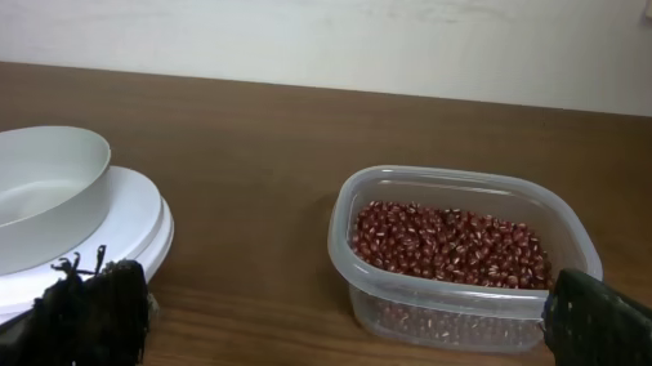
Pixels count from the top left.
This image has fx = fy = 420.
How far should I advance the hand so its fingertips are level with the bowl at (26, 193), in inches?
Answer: 8 in.
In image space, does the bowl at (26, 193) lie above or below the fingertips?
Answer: Above.
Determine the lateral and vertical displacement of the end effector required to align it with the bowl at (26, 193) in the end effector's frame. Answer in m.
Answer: 0.25 m to the left; 0.10 m down.
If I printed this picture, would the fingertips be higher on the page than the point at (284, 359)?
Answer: Yes.
